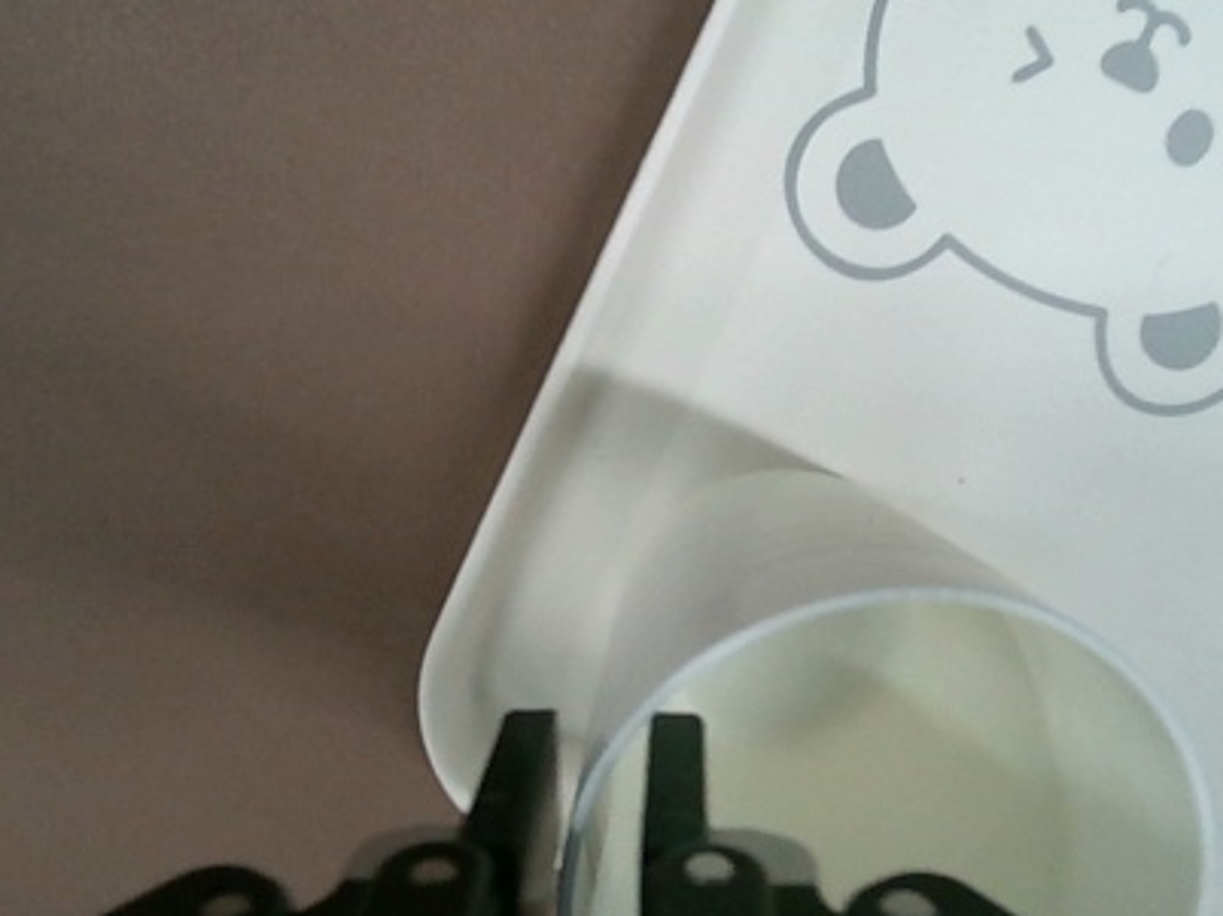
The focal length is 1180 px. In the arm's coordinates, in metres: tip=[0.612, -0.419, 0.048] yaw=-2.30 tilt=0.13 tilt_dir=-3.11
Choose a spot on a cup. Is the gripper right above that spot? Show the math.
Cup: pixel (902, 713)
Going straight down, the gripper lands at: (598, 824)
Gap right in the picture: about 0.055 m
Gap up in the picture: about -0.008 m (measured in the arm's xy plane; from this camera angle, the point appears above the landing spot)
Picture right, in the arm's axes = (cos(yaw), sin(yaw)) = (cos(-2.30), sin(-2.30)) = (-0.666, -0.746)
Picture up, in the arm's axes = (-sin(yaw), cos(yaw)) = (0.746, -0.666)
Move = gap right * picture right + gap up * picture up = 0.055 * (-0.666, -0.746) + (-0.008) * (0.746, -0.666) = (-0.043, -0.036) m
Goal = tip + move = (0.612, -0.419) + (-0.043, -0.036) = (0.569, -0.455) m
Distance to move = sqrt((-0.043)^2 + (-0.036)^2) = 0.056 m
Lined up (within 0.02 m)? 0.056 >= 0.02, so no
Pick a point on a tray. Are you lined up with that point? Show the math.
Tray: pixel (1139, 168)
Going straight down, the gripper lands at: (598, 824)
Gap right in the picture: about 0.097 m
Gap up in the picture: about 0.088 m
Picture right, in the arm's axes = (cos(yaw), sin(yaw)) = (cos(-2.30), sin(-2.30)) = (-0.666, -0.746)
Picture up, in the arm's axes = (-sin(yaw), cos(yaw)) = (0.746, -0.666)
Move = gap right * picture right + gap up * picture up = 0.097 * (-0.666, -0.746) + 0.088 * (0.746, -0.666) = (0.001, -0.131) m
Goal = tip + move = (0.612, -0.419) + (0.001, -0.131) = (0.613, -0.550) m
Distance to move = sqrt(0.001^2 + (-0.131)^2) = 0.131 m
Lined up (within 0.02 m)? 0.131 >= 0.02, so no
